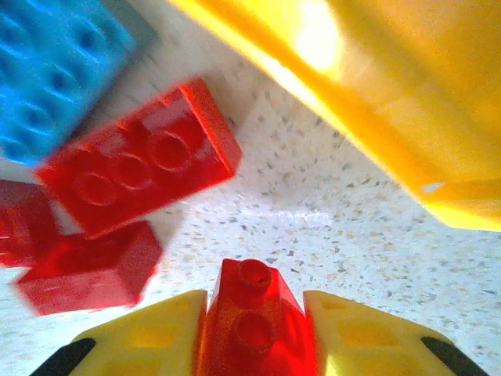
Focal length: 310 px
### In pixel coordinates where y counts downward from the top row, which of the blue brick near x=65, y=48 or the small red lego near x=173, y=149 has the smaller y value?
the blue brick

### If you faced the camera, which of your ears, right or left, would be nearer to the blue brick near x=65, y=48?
right

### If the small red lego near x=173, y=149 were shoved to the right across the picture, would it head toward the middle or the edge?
the middle

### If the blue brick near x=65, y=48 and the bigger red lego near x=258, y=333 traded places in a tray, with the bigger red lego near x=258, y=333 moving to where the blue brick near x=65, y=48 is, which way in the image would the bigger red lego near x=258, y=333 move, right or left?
left

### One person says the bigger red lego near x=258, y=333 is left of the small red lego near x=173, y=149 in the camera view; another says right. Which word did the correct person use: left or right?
right

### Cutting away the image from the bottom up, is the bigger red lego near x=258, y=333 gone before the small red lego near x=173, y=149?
yes

